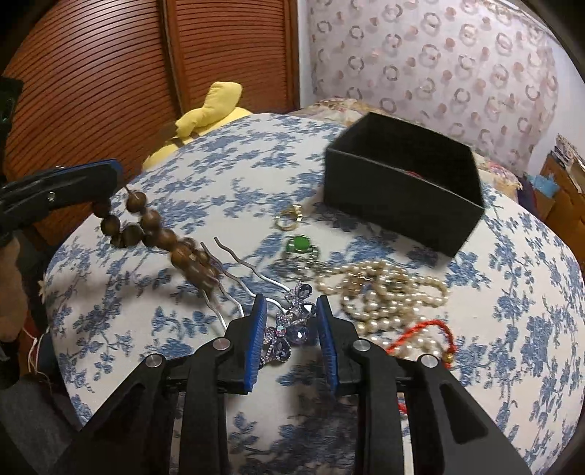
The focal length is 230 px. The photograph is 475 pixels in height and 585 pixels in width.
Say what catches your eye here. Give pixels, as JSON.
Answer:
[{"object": "gold ring", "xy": [289, 219]}, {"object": "red cord bracelet", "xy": [421, 333]}, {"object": "green-stone ring", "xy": [302, 245]}, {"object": "pearl necklace", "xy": [388, 292]}]

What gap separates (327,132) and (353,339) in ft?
1.009

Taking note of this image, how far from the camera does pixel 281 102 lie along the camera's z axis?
109.8 cm

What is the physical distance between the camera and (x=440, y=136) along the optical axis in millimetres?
186

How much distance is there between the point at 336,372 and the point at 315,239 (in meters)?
0.116

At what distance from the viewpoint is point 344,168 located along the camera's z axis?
0.519 feet

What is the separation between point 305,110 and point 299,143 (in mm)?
1018

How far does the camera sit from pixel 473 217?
11.8 cm

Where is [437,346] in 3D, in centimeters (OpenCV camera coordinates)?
(9.4, 6.4, 11.2)

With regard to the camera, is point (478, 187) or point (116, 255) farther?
point (116, 255)

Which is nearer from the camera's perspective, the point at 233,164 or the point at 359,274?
the point at 359,274

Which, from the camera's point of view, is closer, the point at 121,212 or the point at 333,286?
the point at 333,286

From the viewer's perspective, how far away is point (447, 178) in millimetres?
208

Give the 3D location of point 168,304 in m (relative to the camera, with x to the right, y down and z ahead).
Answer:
(-0.089, 0.042, 0.142)

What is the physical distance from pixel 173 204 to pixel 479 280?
0.301m

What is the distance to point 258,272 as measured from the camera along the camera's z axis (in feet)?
0.516

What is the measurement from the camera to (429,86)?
1231 mm

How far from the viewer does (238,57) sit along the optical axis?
0.712 metres
